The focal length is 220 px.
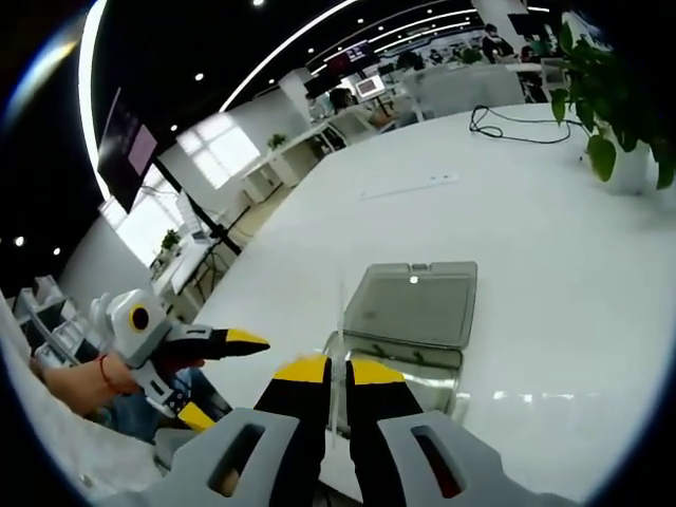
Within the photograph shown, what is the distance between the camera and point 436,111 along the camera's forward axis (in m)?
0.809

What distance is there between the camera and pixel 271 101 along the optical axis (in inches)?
195.35

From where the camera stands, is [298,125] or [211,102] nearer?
[211,102]

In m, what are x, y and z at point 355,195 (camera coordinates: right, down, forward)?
(0.046, -0.176, 0.610)

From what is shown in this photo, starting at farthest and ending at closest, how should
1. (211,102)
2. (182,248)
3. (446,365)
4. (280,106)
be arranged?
(280,106) → (211,102) → (182,248) → (446,365)

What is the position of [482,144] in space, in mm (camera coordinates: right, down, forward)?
(394, -315, 462)

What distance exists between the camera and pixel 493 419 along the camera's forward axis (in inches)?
5.23

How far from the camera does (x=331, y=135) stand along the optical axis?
3476 millimetres

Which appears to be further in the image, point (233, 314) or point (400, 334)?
point (233, 314)

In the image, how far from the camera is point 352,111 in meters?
1.747

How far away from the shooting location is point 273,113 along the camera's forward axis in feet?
16.547

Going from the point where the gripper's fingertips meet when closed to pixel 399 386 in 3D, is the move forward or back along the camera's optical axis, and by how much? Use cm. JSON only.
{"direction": "back", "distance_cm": 4.6}

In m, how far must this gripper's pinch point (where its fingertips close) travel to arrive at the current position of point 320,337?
0.216

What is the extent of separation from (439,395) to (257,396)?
0.280m

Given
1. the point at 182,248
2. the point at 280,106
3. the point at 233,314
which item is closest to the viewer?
the point at 233,314

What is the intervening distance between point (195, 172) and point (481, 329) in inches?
212.15

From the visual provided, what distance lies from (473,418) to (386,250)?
0.986 feet

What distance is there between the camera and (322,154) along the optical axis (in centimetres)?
420.3

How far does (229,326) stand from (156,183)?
486.0 centimetres

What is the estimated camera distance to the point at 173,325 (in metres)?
0.207

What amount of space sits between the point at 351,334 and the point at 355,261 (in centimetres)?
17.8

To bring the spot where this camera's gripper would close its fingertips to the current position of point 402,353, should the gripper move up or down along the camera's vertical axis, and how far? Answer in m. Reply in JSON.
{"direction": "down", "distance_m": 0.045}

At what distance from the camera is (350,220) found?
1.738 feet

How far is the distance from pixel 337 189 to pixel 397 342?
59.7 cm

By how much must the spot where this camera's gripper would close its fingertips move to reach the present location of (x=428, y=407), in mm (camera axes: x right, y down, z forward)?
(89, 93, 56)

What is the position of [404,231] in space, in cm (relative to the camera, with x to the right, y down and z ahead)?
(12.0, -4.9, 39.9)

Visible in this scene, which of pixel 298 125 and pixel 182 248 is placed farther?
pixel 298 125
